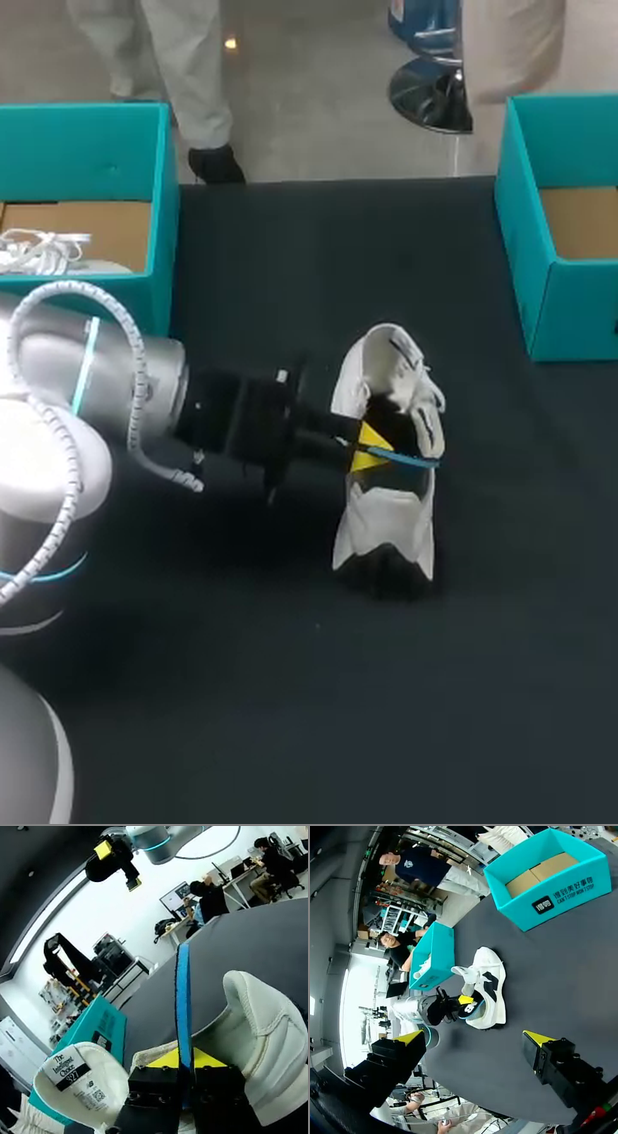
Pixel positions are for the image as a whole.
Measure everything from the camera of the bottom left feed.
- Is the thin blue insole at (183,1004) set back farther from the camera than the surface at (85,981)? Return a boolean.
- False
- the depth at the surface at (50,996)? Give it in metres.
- The depth is 3.061 m.
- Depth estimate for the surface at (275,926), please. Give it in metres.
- About 0.328 m.
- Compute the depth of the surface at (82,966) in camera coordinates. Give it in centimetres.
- 224.3 cm from the camera.
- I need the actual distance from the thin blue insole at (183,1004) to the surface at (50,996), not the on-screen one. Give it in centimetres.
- About 366.4 cm, straight-line.
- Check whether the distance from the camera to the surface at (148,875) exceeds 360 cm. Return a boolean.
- False
